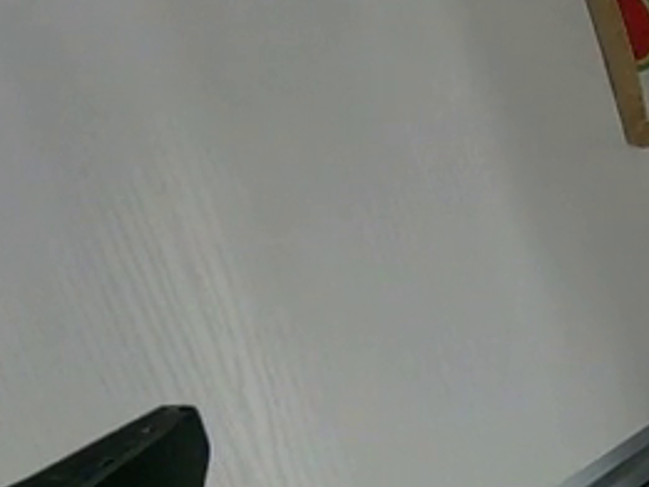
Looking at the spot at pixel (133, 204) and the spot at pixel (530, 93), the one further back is the spot at pixel (530, 93).
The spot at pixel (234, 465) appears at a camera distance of 365 millimetres.
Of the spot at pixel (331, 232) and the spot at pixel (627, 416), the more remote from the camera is the spot at pixel (627, 416).
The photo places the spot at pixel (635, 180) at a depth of 476 millimetres.
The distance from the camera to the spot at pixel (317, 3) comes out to 396 millimetres.
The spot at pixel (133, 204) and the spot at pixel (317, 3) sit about 112 millimetres from each other.
